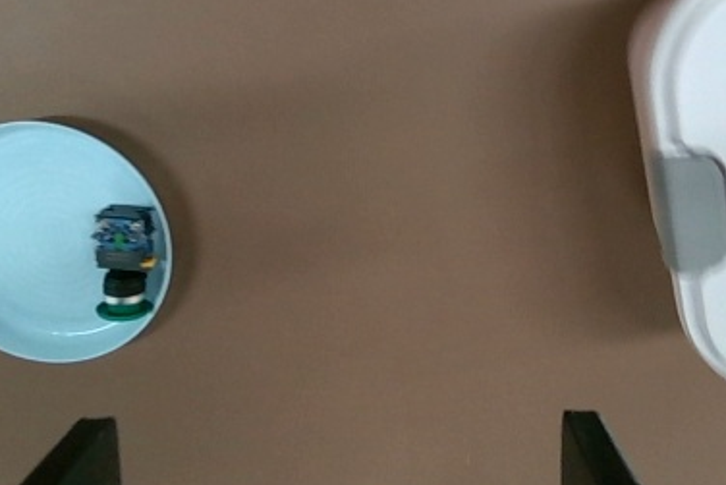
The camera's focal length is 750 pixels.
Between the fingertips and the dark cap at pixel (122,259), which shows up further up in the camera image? In the camera image, the dark cap at pixel (122,259) appears further up.
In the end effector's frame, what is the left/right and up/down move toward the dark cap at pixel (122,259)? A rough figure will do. In the tool frame, pointing the fingers straight at the dark cap at pixel (122,259) calls for a shift of 18 cm to the left and 5 cm down.
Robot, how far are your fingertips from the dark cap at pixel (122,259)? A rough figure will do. The dark cap at pixel (122,259) is located 40 cm from the end effector's fingertips.
